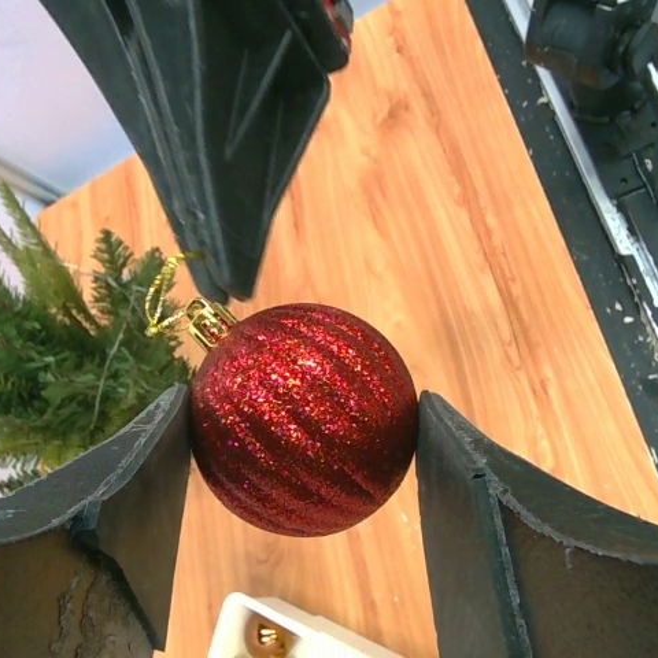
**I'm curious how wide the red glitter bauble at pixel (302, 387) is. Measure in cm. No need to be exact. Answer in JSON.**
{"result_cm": 5}

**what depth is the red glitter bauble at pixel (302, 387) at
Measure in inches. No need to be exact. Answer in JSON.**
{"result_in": 5}

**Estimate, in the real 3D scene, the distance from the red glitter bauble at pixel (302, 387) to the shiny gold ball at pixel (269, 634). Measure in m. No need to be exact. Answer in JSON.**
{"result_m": 0.48}

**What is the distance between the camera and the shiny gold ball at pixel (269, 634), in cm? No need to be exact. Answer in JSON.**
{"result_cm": 53}

